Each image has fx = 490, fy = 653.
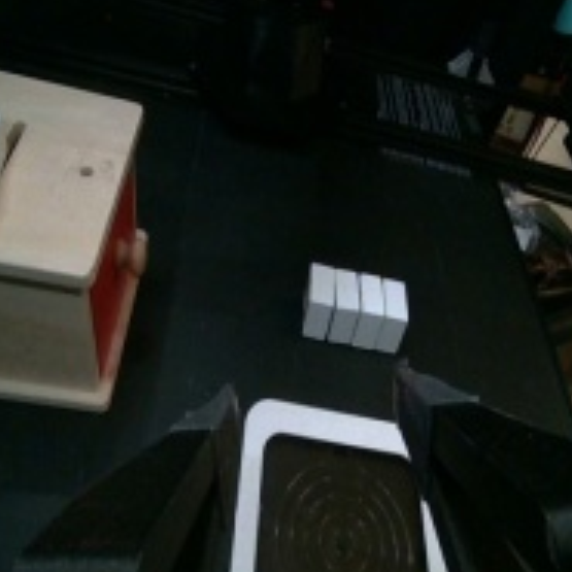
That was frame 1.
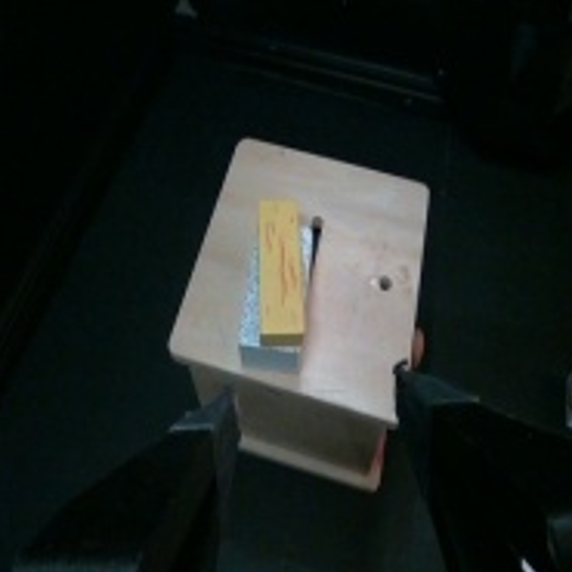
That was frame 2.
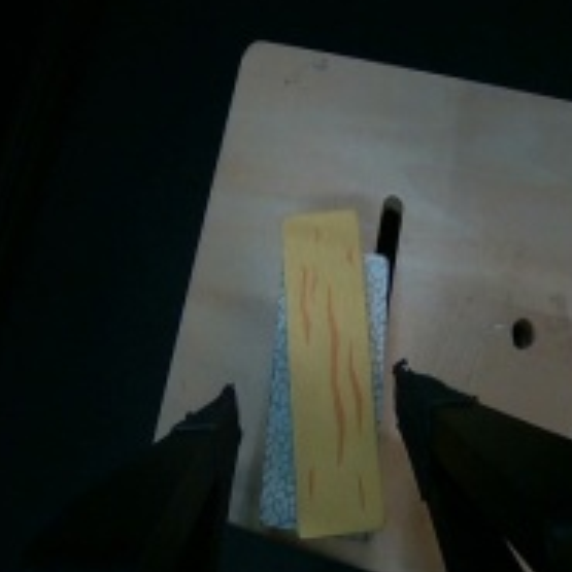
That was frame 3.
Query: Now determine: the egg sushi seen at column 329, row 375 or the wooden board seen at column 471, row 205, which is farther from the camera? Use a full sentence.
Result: Of the two, the egg sushi seen at column 329, row 375 and the wooden board seen at column 471, row 205, the farther is the wooden board.
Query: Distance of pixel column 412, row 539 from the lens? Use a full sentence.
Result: Pixel column 412, row 539 has a depth from the camera of 16.3 centimeters.
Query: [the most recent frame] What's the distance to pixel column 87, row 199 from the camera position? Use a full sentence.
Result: In camera coordinates, pixel column 87, row 199 has a depth of 34.6 centimeters.
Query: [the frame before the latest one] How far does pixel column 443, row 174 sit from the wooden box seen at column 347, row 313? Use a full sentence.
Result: The estimated distance from pixel column 443, row 174 to the wooden box seen at column 347, row 313 is 26.2 centimeters.
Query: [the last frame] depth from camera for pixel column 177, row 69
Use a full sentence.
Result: The z-distance from the camera to pixel column 177, row 69 is 36.0 centimeters.
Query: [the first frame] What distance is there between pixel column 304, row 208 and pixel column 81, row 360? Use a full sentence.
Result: distance from pixel column 304, row 208 to pixel column 81, row 360 is roughly 27.8 centimeters
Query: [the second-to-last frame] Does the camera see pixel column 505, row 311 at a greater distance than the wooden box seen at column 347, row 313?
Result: Yes
